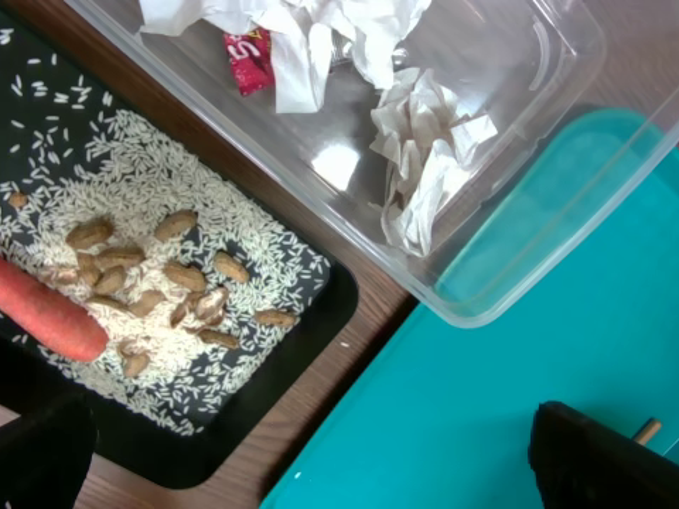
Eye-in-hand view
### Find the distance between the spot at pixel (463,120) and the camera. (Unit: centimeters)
Close to 22.6 cm.

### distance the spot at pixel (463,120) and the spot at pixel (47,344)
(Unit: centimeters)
Looks like 26.5 cm.

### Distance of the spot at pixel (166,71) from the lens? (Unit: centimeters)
It's roughly 16.8 cm from the lens.

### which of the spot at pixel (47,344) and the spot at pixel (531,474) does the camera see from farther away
The spot at pixel (531,474).

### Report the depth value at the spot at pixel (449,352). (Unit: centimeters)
The depth is 34.3 cm.

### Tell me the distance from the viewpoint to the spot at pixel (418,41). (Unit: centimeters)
Looks like 27.1 cm.

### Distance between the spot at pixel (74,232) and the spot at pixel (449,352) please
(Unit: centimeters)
~26.5 cm

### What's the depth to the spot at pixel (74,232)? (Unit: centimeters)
Roughly 26.4 cm.

